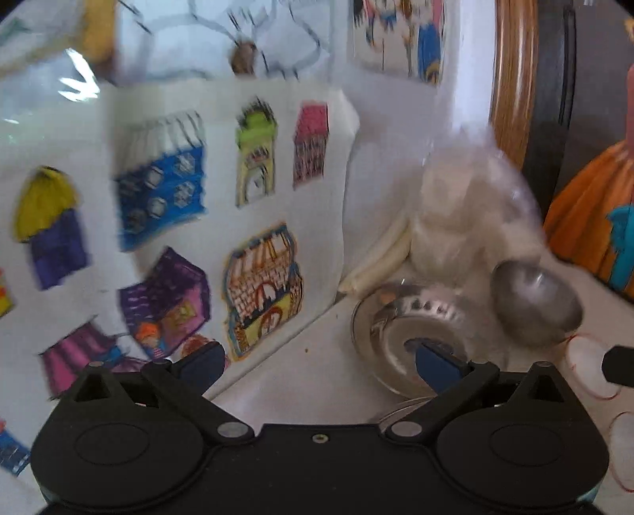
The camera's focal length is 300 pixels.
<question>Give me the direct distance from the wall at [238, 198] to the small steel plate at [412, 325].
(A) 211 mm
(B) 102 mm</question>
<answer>A</answer>
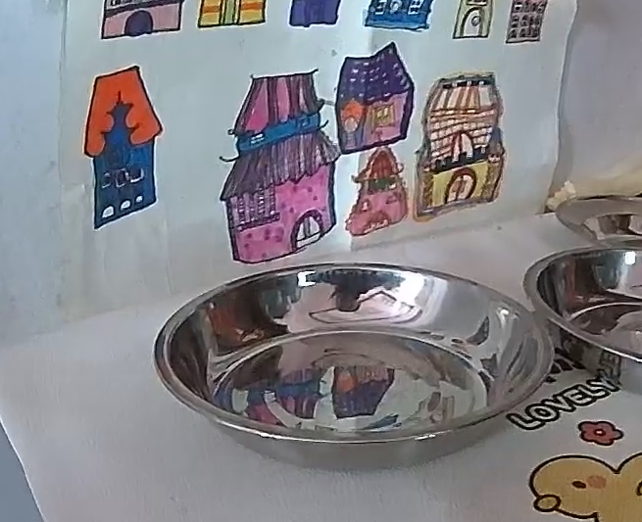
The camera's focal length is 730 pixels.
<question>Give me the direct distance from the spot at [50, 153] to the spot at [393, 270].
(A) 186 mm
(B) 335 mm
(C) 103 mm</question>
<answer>A</answer>
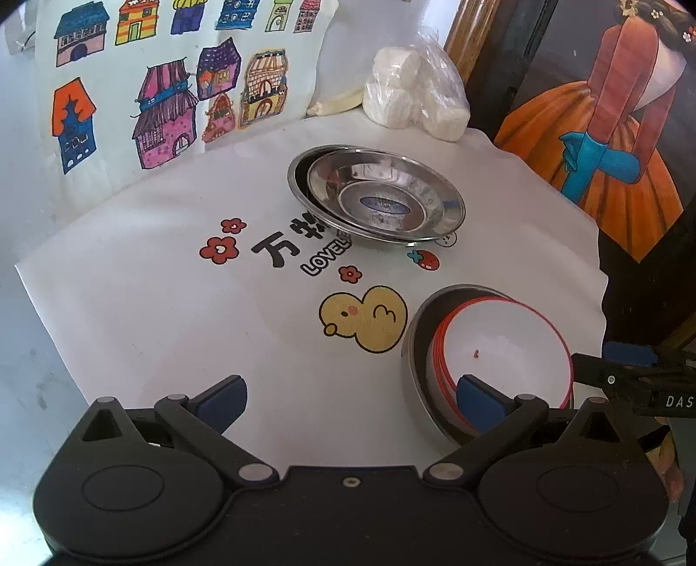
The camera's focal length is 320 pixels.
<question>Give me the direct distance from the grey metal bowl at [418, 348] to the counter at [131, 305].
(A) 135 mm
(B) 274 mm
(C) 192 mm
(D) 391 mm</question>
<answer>C</answer>
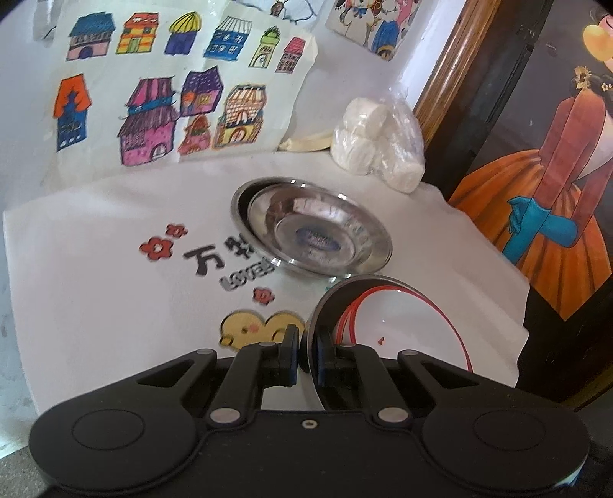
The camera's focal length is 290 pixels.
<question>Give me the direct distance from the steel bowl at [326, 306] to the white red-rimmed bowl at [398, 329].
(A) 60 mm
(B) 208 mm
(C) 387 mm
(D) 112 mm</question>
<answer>A</answer>
